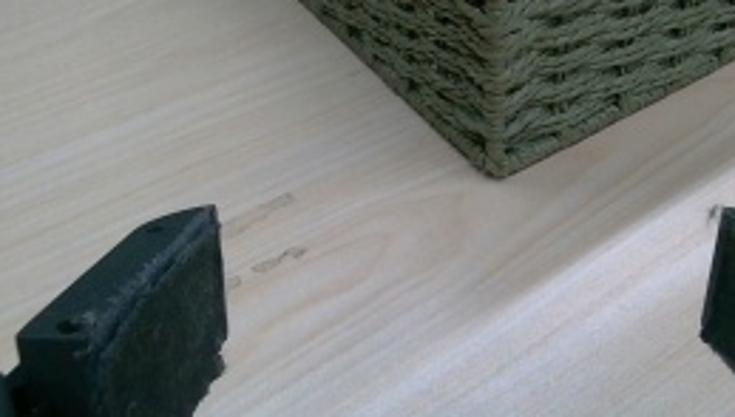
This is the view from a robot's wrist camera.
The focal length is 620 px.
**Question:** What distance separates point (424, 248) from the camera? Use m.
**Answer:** 0.207

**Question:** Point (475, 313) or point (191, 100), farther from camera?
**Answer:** point (191, 100)

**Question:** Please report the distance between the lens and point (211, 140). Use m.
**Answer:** 0.264

